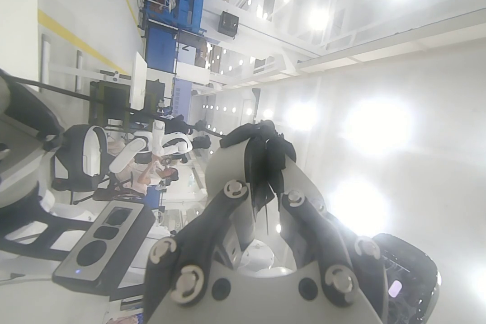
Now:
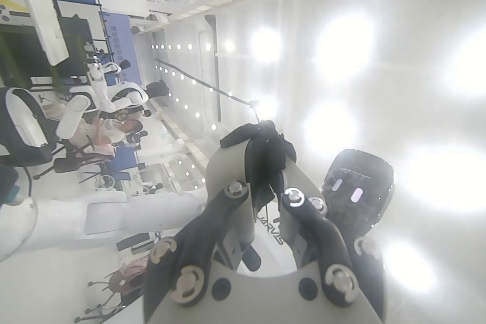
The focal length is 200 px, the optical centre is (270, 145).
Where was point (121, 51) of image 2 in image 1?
[178, 106]
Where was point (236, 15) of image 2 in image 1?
[278, 91]
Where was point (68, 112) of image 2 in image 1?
[125, 150]
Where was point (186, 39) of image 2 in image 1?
[232, 103]
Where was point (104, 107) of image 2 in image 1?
[155, 151]
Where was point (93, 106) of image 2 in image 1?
[146, 148]
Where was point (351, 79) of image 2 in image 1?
[383, 158]
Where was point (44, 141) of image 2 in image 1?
[97, 172]
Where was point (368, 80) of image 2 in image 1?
[401, 162]
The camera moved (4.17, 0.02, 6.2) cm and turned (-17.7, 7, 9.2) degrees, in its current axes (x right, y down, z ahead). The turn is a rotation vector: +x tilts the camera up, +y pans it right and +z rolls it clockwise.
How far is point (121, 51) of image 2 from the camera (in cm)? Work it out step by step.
Same point in image 1: (178, 106)
Lens distortion: small
Corrected for the turn = (178, 106) rotated by (17.7, -7, -9.2) degrees = (122, 51)
Disparity in x = 122 - 121 = 1 px, too small to triangulate
Estimated depth: about 719.2 cm
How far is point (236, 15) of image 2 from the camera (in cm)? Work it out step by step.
Same point in image 1: (278, 91)
Lens distortion: small
Corrected for the turn = (278, 91) rotated by (17.7, -7, -9.2) degrees = (237, 17)
Disparity in y = 17 - 15 = 2 px, too small to triangulate
Estimated depth: about 762.6 cm
